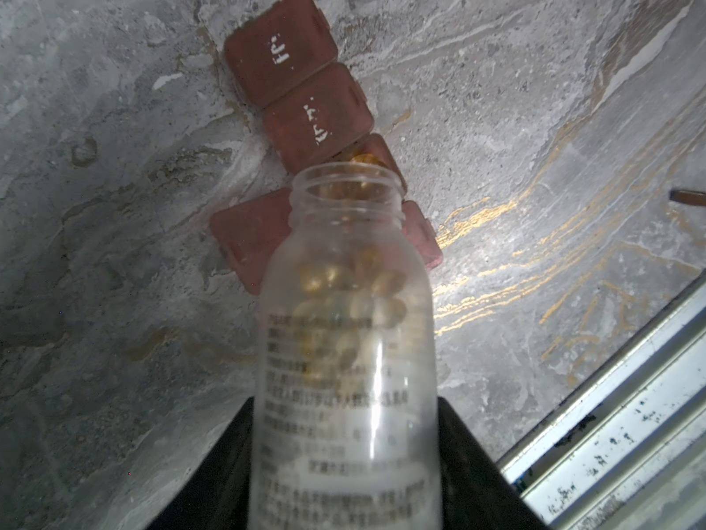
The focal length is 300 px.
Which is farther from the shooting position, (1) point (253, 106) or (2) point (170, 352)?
(2) point (170, 352)

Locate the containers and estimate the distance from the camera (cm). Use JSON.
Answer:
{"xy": [299, 92], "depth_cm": 11.3}

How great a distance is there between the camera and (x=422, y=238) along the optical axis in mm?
121

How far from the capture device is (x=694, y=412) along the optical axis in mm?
156

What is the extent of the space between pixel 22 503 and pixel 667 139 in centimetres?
36.8

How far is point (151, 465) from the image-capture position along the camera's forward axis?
16.0 centimetres

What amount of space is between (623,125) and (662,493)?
17.3 centimetres

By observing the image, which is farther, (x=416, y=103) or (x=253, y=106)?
(x=416, y=103)

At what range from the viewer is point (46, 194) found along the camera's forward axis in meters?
0.139

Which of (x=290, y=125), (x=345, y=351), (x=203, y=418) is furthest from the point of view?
(x=203, y=418)

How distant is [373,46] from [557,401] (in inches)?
7.35

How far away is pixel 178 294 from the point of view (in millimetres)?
147

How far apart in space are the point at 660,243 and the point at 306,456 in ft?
0.606

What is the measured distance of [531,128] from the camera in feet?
0.449

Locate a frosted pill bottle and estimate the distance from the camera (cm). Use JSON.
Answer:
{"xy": [346, 330], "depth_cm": 6.8}

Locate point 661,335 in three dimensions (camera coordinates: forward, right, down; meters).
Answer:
(0.150, 0.152, 0.032)

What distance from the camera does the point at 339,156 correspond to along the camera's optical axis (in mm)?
117

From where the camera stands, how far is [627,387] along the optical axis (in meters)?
0.155

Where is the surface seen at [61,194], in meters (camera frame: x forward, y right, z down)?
(0.139, -0.141, -0.032)
